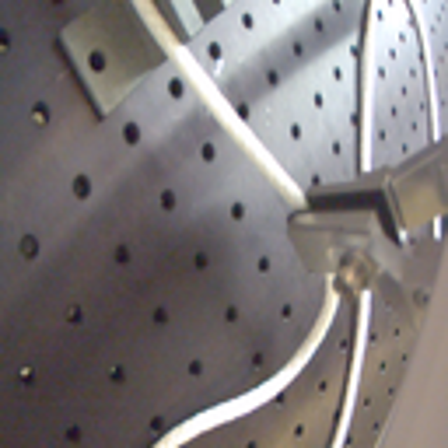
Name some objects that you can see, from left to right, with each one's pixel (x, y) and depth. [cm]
- metal bracket: [110, 50]; 12.3 cm
- perforated metal panel: [152, 278]; 13.9 cm
- white cable: [183, 61]; 12.0 cm
- white cable: [351, 393]; 21.0 cm
- white cable: [365, 138]; 21.1 cm

